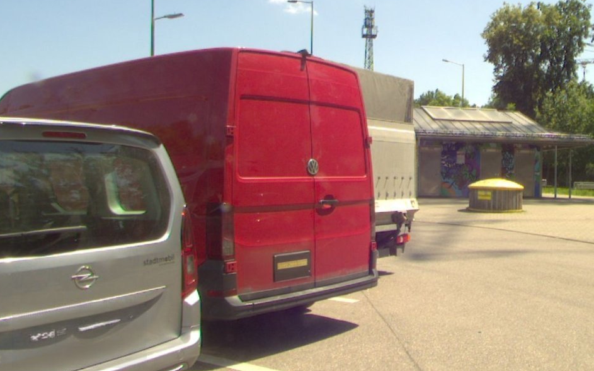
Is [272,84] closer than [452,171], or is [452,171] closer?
[272,84]

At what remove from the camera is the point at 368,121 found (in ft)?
20.5

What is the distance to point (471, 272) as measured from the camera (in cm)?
926

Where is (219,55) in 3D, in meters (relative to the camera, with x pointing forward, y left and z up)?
(5.28, 0.62, 1.03)

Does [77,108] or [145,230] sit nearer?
[145,230]

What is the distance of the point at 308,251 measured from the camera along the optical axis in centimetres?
549

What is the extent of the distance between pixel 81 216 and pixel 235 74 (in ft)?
6.04

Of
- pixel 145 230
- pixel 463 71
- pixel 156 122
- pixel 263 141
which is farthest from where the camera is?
pixel 463 71

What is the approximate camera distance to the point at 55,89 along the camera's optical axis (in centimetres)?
730

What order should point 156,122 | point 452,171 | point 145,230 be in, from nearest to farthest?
point 145,230
point 156,122
point 452,171

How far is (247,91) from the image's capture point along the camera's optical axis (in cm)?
520

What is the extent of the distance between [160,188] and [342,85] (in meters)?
2.46

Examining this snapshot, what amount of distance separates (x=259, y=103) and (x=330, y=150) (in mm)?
838

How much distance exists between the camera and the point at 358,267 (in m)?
6.03

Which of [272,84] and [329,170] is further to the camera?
[329,170]

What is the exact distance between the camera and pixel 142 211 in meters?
4.29

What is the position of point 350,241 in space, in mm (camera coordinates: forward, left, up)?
(5928, -512, -516)

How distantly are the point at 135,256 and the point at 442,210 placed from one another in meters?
18.5

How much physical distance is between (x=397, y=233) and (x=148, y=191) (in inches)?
214

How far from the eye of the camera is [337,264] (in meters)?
5.80

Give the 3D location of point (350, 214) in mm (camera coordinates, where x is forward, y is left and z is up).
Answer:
(5946, -518, -266)

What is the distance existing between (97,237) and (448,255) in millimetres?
8664

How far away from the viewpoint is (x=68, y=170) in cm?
364
